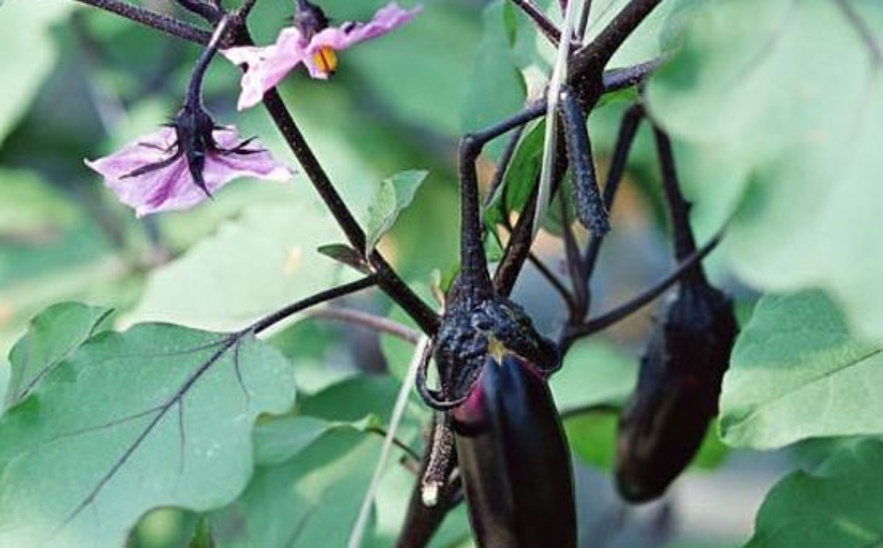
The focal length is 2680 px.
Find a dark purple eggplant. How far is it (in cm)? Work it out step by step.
Location: (675, 391)
Edge pixels: (636, 502), (712, 286)
Apparent size = √((712 - 636)² + (502 - 286)²) = 229 px
True size ≈ 7.3 cm
Distance from the camera = focal length · true size / apparent size = 2680 · 7.3 / 229 = 85.4 cm
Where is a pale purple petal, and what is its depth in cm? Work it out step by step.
Location: (177, 172)
Edge pixels: (89, 166), (284, 167)
Apparent size = √((284 - 89)² + (167 - 166)²) = 195 px
True size ≈ 5.3 cm
Distance from the camera = focal length · true size / apparent size = 2680 · 5.3 / 195 = 72.8 cm
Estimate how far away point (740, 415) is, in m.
0.719
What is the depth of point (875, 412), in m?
0.714
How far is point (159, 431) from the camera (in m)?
0.719
